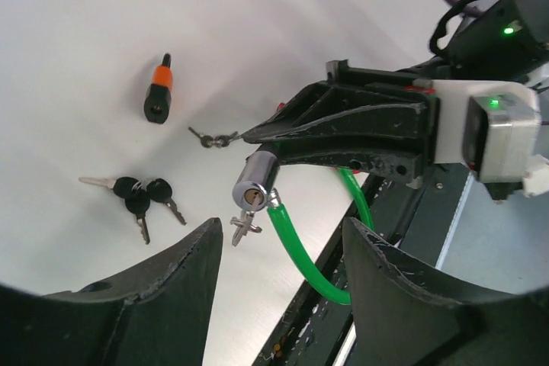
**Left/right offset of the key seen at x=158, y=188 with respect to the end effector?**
Left by 0.125 meters.

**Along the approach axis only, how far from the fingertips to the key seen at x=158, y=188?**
0.121 meters.

